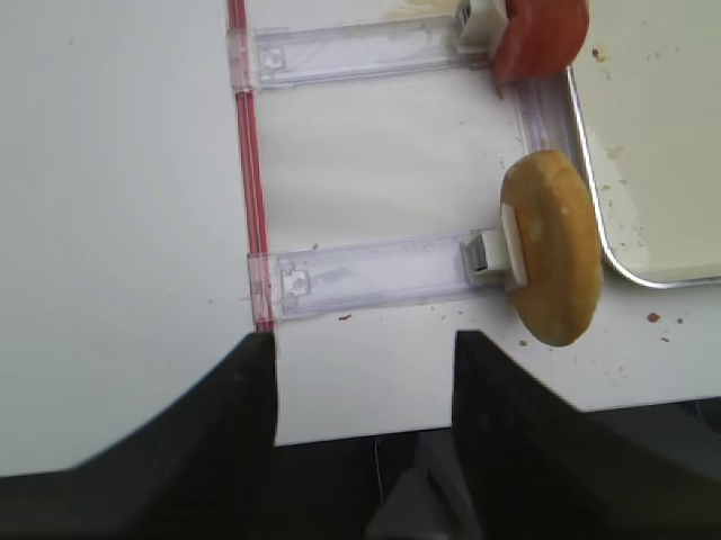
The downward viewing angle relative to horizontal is 83°.
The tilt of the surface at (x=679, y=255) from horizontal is 0°.
